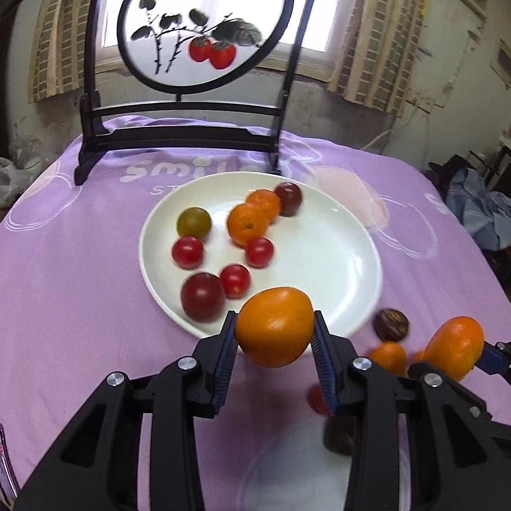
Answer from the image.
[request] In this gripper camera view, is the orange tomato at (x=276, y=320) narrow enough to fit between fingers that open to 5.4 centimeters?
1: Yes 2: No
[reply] 1
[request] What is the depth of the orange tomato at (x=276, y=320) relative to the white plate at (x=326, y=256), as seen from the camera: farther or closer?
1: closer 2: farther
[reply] 1
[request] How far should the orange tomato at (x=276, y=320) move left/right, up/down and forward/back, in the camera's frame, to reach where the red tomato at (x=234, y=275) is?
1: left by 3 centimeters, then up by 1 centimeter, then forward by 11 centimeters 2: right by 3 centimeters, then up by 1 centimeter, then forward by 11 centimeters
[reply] 1
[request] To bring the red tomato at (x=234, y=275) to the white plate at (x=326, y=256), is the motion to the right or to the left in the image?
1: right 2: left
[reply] 1
